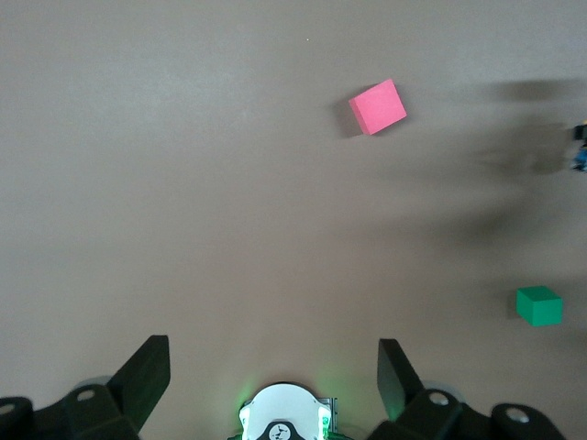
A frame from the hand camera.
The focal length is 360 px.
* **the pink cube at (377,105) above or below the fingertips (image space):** above
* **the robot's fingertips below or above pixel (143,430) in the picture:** above
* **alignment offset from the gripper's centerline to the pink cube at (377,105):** right 13 centimetres and up 20 centimetres
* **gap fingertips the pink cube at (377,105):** 44 centimetres
